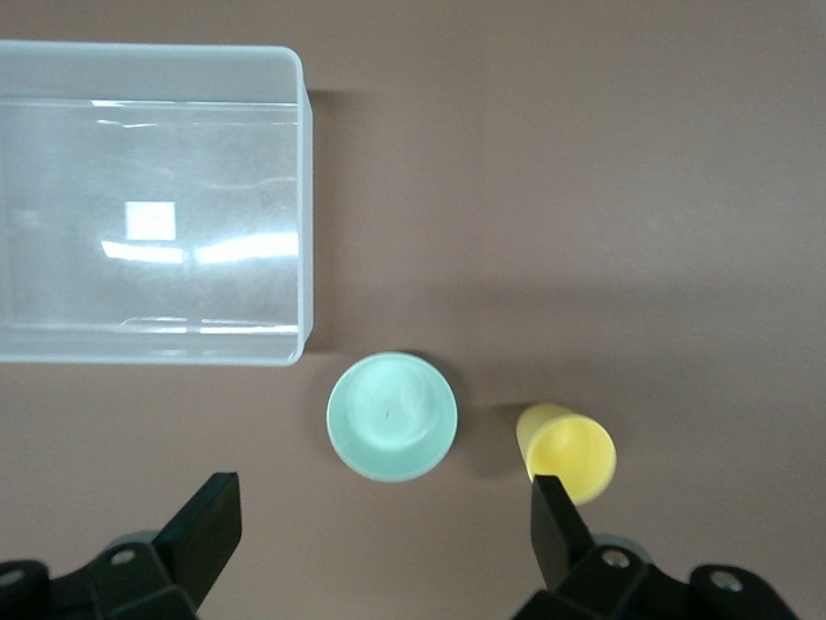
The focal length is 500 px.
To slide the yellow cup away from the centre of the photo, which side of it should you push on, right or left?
Left

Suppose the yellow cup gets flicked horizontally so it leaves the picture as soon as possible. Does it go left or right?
Right

